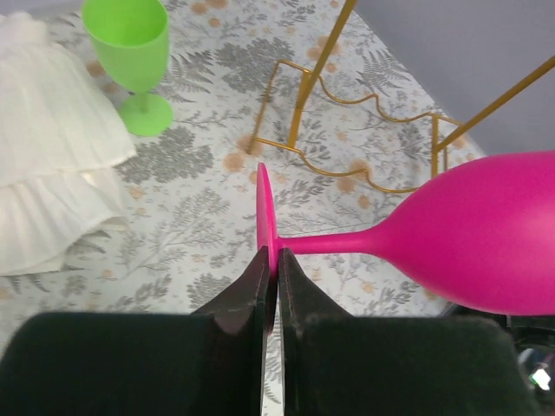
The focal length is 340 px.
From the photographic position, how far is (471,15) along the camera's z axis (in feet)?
1.922

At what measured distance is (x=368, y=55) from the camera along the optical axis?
65.0 centimetres

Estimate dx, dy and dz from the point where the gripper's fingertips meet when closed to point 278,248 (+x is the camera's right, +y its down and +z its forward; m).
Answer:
(0.003, -0.003, -0.005)

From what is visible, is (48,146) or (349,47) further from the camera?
(349,47)

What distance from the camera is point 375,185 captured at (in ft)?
1.766

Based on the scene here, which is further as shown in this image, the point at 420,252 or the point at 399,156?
the point at 399,156

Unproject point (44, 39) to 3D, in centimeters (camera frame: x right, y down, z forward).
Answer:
(-30.9, -22.8, 43.8)

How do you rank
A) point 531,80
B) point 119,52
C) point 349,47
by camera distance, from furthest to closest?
point 349,47 → point 531,80 → point 119,52

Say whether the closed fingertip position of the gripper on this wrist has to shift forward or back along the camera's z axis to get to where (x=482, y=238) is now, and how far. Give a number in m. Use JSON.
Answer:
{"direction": "back", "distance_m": 0.021}

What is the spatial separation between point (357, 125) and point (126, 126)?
36.9cm

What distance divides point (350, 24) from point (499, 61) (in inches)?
11.08

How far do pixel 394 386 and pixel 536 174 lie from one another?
136 mm

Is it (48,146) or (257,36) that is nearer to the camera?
(48,146)

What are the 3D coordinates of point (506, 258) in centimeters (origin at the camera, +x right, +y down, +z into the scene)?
(8.5, 1.7, 12.5)

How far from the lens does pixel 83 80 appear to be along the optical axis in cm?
44.0

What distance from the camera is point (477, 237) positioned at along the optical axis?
0.129 metres

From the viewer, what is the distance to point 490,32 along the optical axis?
1.897 feet

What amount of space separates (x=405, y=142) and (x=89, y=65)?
524mm

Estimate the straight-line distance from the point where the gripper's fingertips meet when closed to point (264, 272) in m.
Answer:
0.038

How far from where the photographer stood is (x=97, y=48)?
13.37 inches

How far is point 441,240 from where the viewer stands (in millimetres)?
136

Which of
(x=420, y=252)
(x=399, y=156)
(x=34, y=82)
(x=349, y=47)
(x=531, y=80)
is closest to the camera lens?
(x=420, y=252)

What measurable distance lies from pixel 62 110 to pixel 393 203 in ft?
1.588

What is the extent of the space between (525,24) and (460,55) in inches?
4.27

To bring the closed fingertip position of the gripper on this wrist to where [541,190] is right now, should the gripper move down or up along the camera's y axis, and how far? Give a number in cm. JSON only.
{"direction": "up", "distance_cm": 2.7}

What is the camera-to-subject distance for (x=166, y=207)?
1.478 feet

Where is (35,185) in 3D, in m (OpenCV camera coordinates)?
(-0.275, -0.030, 0.375)
